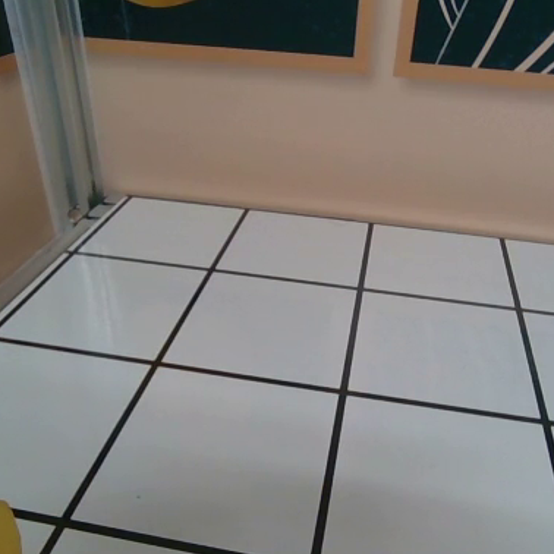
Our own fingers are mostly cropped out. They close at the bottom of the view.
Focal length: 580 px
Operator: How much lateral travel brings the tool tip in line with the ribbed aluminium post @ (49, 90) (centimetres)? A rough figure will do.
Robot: 19 cm to the left.
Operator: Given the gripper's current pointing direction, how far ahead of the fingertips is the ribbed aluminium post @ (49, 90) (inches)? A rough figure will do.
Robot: 16 in.
